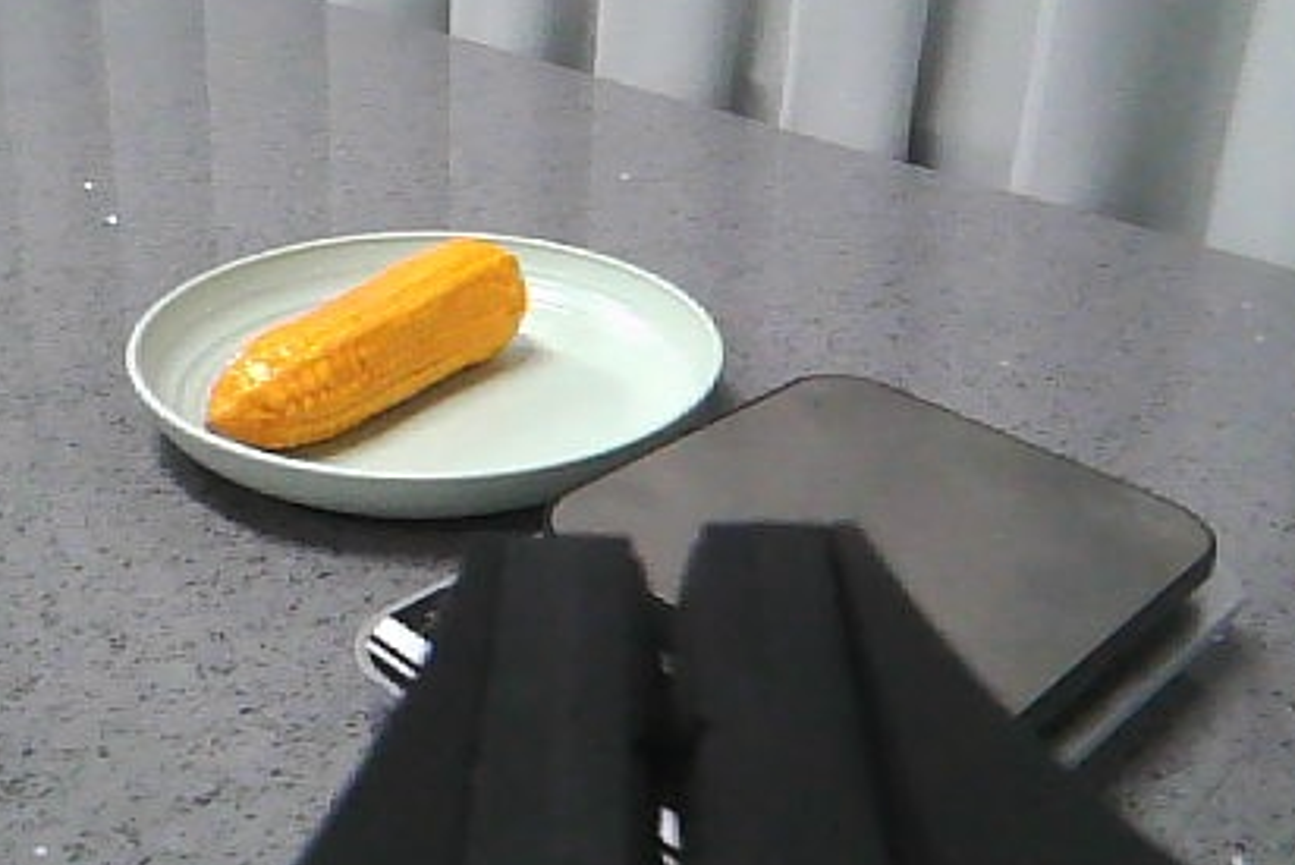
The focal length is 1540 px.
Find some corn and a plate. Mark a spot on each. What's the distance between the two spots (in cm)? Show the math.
Corn: at (319, 372), depth ≈ 48.9 cm
Plate: at (614, 357), depth ≈ 57.0 cm
Difference across the image ≈ 9.3 cm
Depth difference = 57.0 - 48.9 = 8.1 cm
Straight-line distance = sqrt(difference across the image^2 + depth difference^2) = sqrt(9.3^2 + 8.1^2) = 12.3 cm
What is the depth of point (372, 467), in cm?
48.4
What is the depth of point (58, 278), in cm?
63.4
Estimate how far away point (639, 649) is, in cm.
9.3
